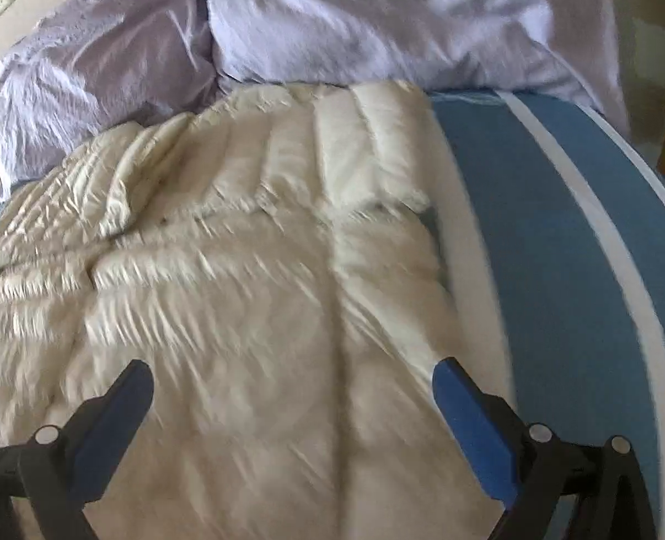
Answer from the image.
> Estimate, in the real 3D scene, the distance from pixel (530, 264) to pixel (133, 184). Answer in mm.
roughly 314 millimetres
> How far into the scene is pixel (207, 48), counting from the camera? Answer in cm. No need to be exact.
roughly 39 centimetres
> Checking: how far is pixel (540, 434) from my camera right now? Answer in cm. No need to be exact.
roughly 7 centimetres
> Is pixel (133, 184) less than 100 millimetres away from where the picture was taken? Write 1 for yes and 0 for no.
0
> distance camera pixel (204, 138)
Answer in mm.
roughly 315 millimetres
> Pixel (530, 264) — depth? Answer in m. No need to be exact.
roughly 0.20 metres
